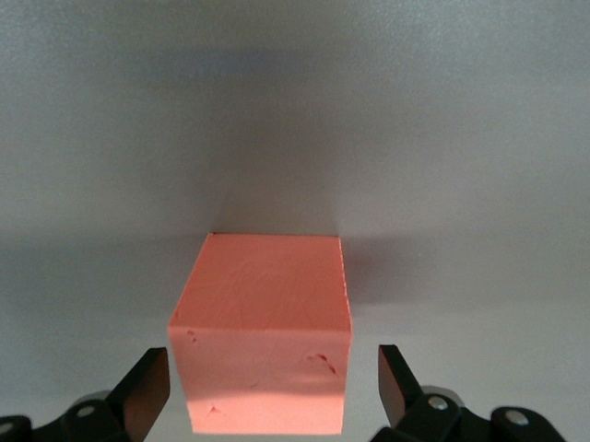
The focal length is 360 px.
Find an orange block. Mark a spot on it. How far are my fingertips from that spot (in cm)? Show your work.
Where the fingertips would meet: pixel (273, 352), depth: about 16.4 cm
Orange block: pixel (261, 331), depth: about 12.0 cm
Ahead = object depth - fingertip depth = 12.0 - 16.4 = -4.4 cm
Right of the fingertips: about -0.1 cm
Down from the fingertips: about -2.3 cm
Straight-line distance = sqrt(ahead^2 + right^2 + down^2) = sqrt((-4.4)^2 + (-0.1)^2 + (-2.3)^2) = 5.0 cm
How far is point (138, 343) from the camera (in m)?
0.22
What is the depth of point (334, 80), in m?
0.14
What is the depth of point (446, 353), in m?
0.22
